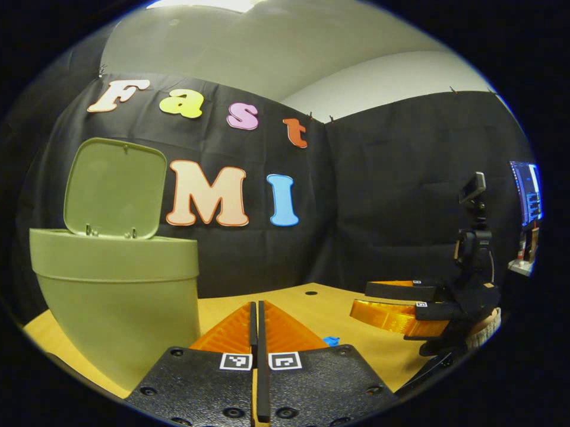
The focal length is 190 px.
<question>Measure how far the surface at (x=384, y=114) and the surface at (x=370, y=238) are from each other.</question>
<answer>~898 mm</answer>
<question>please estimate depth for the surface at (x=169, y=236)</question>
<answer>~575 mm</answer>
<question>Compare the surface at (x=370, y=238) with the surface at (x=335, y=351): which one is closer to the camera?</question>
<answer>the surface at (x=335, y=351)</answer>
